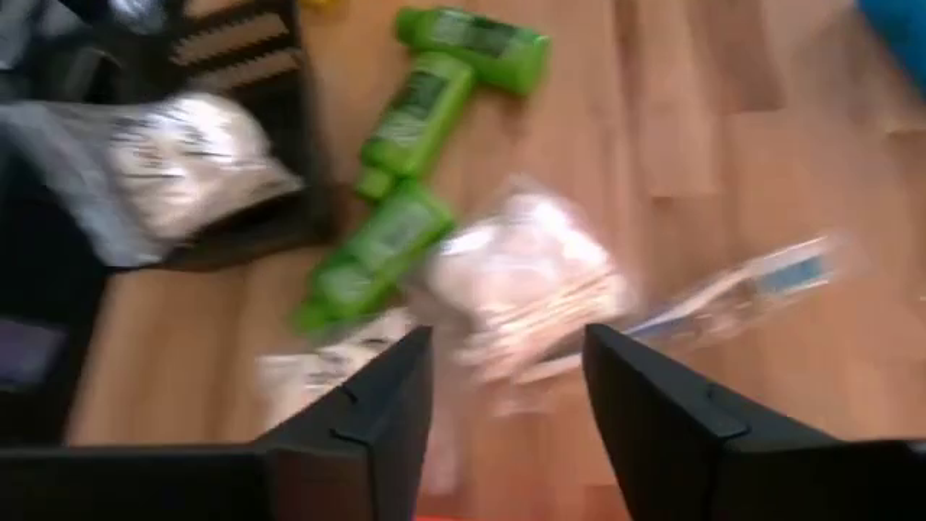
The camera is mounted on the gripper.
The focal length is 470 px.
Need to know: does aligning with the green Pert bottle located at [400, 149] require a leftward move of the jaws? Yes.
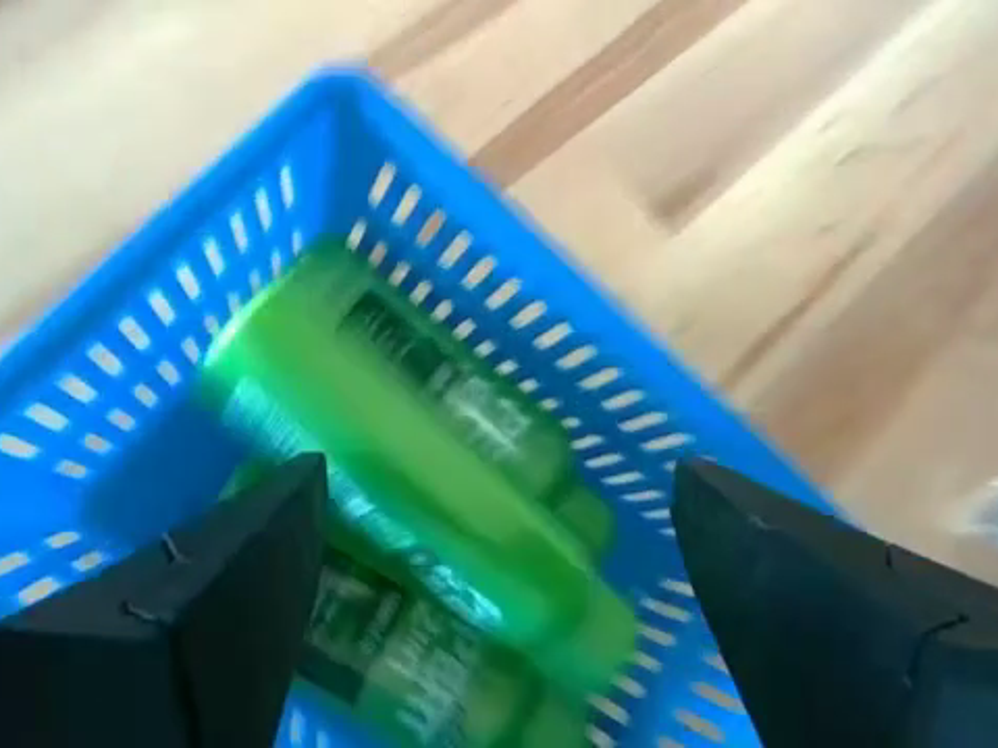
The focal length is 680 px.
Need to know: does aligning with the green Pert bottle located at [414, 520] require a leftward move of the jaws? Yes.
